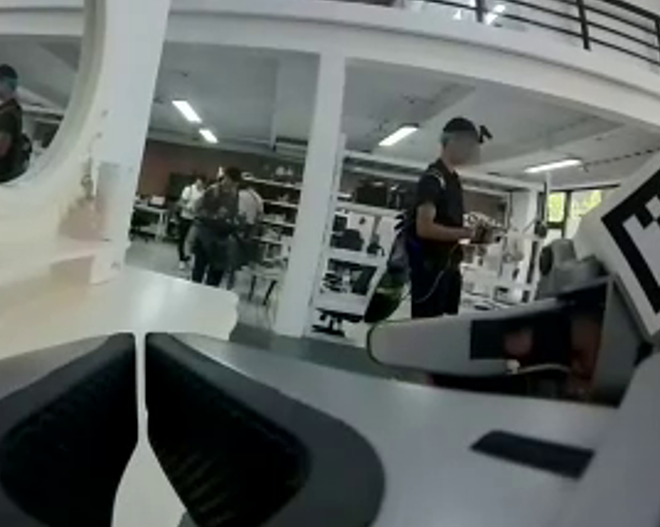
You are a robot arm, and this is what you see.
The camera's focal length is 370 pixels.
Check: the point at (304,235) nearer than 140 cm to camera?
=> no
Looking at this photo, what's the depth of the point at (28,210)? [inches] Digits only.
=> 20.1
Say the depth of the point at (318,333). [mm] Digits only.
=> 3538
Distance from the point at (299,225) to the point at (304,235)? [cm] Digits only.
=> 8.4
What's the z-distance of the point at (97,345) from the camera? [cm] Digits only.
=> 8.9
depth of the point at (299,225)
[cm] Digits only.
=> 297.1
